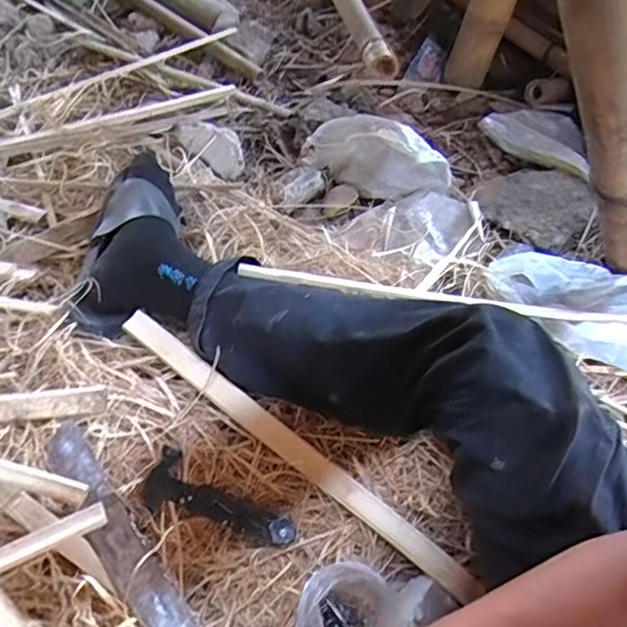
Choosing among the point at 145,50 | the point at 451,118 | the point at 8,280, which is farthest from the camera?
the point at 145,50

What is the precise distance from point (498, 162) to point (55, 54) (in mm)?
943

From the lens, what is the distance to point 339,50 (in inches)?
48.27

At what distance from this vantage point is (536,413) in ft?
1.592

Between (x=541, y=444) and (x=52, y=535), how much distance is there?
418 mm

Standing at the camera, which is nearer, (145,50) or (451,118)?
(451,118)

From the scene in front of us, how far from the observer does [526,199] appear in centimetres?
92.8

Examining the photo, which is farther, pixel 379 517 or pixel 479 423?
pixel 379 517

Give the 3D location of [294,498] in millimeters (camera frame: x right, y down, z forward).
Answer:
(-20, 196, 584)

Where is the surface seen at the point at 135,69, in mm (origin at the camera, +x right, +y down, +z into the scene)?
(-356, -487, 1100)

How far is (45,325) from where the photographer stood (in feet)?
2.161

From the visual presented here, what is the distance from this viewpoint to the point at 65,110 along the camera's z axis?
0.967 m

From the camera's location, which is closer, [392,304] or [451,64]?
[392,304]

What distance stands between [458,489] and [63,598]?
1.242ft

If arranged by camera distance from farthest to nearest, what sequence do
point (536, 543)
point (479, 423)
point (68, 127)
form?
point (68, 127)
point (479, 423)
point (536, 543)

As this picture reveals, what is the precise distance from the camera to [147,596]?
20.10 inches

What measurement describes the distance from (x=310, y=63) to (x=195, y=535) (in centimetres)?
101.2

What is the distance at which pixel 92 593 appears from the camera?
50.7 centimetres

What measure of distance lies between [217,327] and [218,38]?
0.848m

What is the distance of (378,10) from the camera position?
4.646ft

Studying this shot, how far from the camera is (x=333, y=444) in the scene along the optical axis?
0.605 metres

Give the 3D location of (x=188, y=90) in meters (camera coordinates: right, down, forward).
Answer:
(-0.252, -0.450, 1.111)

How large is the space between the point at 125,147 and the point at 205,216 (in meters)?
0.203
